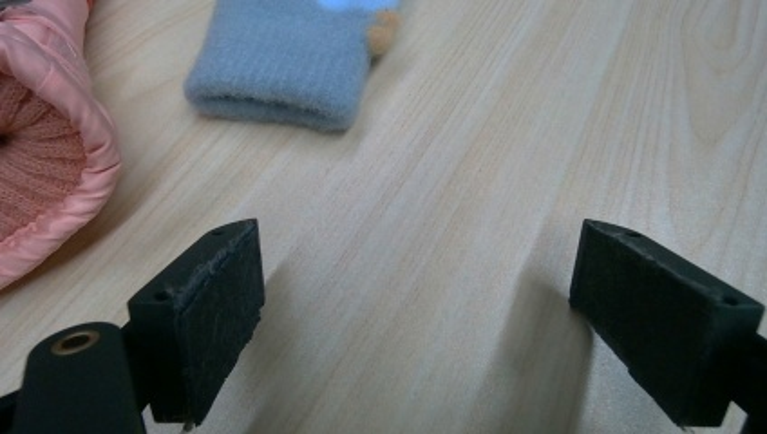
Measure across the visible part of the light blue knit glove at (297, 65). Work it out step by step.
True size ≈ 5.4 cm
Edges: (194, 65), (368, 65)
Apparent size = 368 − 194 = 174 px
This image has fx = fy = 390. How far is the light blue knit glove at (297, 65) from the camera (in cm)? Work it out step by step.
Distance from the camera = focal length × true size / apparent size = 390 × 5.4 / 174 = 12.1 cm
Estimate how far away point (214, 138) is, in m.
0.128
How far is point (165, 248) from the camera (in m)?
0.110
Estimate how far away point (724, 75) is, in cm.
14.3
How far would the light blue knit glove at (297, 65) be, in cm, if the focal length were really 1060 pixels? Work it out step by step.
Distance from the camera = focal length × true size / apparent size = 1060 × 5.4 / 174 = 32.9 cm
